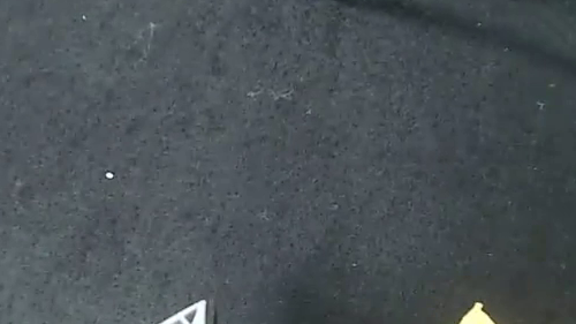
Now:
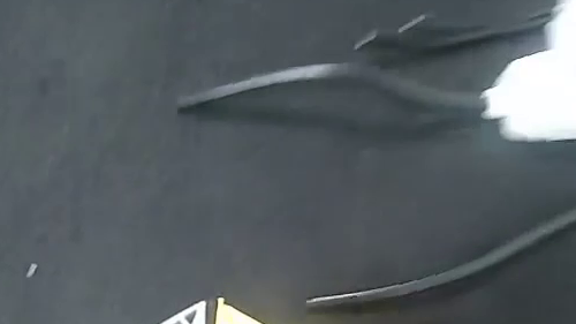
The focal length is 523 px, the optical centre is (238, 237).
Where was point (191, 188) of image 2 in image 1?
[316, 99]
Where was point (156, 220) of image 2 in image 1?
[267, 135]
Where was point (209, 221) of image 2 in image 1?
[333, 146]
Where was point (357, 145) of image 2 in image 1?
[537, 72]
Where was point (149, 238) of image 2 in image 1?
[256, 156]
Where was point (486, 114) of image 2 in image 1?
out of view
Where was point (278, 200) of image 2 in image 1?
[424, 129]
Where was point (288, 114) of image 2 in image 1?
[455, 17]
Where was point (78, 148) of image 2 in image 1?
[179, 26]
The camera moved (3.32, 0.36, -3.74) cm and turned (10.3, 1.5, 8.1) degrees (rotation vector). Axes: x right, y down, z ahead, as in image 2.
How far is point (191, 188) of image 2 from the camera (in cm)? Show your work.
Same point in image 1: (316, 99)
Lens distortion: small
With the camera's turn undone = (316, 99) rotated by (-10.3, -1.5, -8.1) degrees = (287, 188)
Disparity in x = 287 − 191 = 96 px
Pixels from centre = 287 − 238 = 49 px
Depth = (focal length × move right − pixels from centre × move ahead) ÷ disparity = (523 × 3.32 − 49 × (-3.74)) ÷ 96 = (1736.36 − (-183.26)) ÷ 96 = 1919.62 ÷ 96 = 20.0 cm
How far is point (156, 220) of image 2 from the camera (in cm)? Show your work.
Same point in image 1: (267, 135)
Lens distortion: small
With the camera's turn undone = (267, 135) rotated by (-10.3, -1.5, -8.1) degrees = (245, 228)
Disparity in x = 245 − 156 = 89 px
Pixels from centre = 245 − 238 = 7 px
Depth = (focal length × move right − pixels from centre × move ahead) ÷ disparity = (523 × 3.32 − 7 × (-3.74)) ÷ 89 = (1736.36 − (-26.18)) ÷ 89 = 1762.54 ÷ 89 = 19.8 cm
